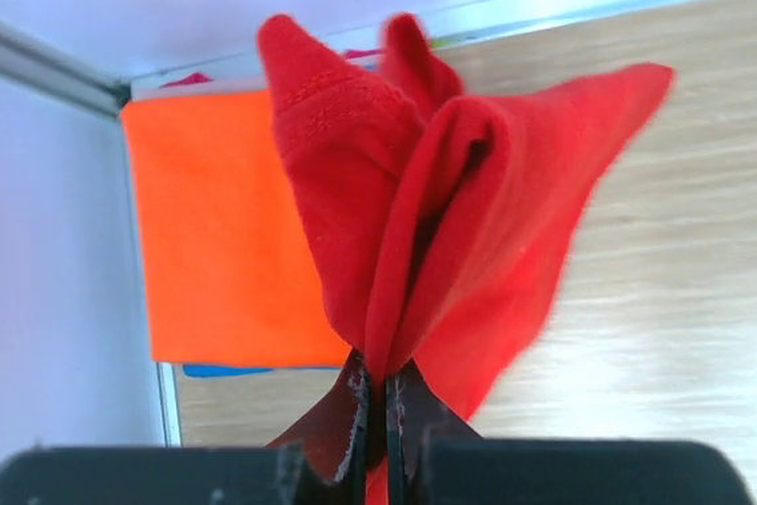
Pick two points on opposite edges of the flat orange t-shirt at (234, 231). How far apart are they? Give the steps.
Actual span ~ 20.5 cm
Edge pixels: (218, 92), (251, 367)
Apparent span = sqrt((251 - 218)**2 + (367 - 92)**2) = 277 px
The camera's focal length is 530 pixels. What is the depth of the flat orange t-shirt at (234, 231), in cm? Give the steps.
Depth = focal length * actual span / apparent span = 530 * 20.5 / 277 = 39.2 cm
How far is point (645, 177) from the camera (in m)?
0.377
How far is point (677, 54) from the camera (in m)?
0.369
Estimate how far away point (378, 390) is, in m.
0.109
